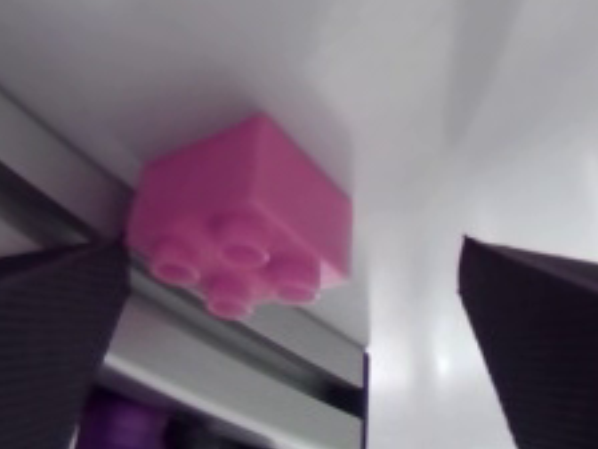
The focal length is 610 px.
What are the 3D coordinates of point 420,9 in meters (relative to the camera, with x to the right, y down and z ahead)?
(0.018, -0.032, 0.086)

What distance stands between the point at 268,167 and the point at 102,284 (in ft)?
0.116

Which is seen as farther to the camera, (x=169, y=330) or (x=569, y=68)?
(x=169, y=330)

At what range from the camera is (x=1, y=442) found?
69 mm

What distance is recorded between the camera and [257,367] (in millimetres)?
149

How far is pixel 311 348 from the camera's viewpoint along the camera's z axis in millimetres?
169

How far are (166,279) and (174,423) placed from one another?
0.042 m

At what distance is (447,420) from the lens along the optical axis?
0.269 meters

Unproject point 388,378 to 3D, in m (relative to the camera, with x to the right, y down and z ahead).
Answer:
(0.032, 0.058, 0.219)

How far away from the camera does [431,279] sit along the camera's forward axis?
154 millimetres

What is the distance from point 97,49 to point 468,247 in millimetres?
76

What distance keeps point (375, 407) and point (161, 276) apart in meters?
0.165

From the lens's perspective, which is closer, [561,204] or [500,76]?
[500,76]

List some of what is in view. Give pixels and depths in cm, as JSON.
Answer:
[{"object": "pink brick", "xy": [241, 215], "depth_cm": 10.0}]

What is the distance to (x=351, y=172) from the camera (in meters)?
0.120

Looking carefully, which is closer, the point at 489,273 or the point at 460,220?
the point at 489,273

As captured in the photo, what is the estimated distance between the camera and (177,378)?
0.416 feet

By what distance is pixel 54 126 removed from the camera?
116 millimetres
